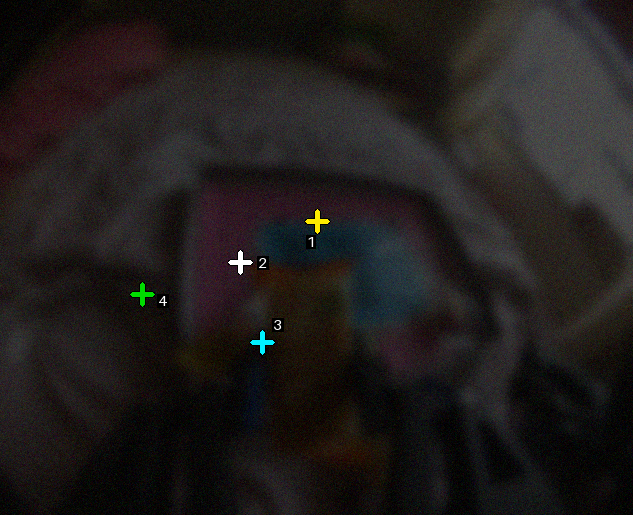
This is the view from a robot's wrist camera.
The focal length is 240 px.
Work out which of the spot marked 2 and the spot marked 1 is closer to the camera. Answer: The spot marked 2
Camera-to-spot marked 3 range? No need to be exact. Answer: 100 millimeters
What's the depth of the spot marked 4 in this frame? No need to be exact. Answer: 144 millimeters
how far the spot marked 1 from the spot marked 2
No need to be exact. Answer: 94 millimeters
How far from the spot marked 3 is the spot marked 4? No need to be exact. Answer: 110 millimeters
